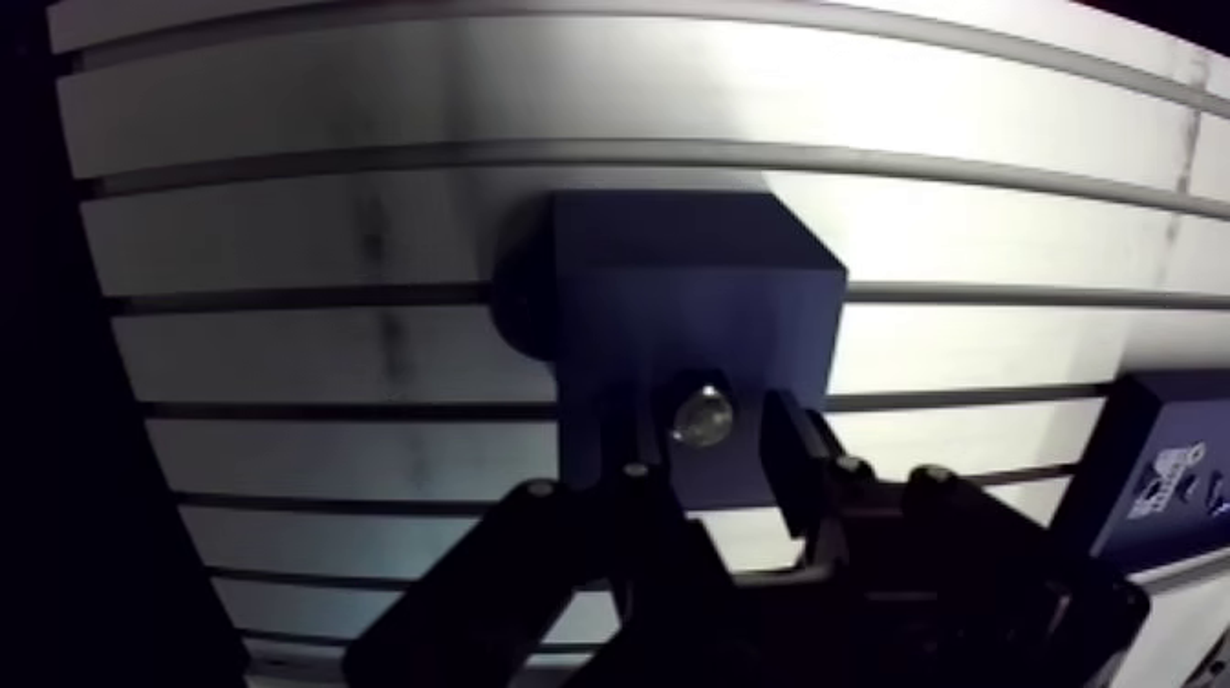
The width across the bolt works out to 0.017 m.
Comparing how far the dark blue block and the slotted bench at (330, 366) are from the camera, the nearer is the dark blue block.
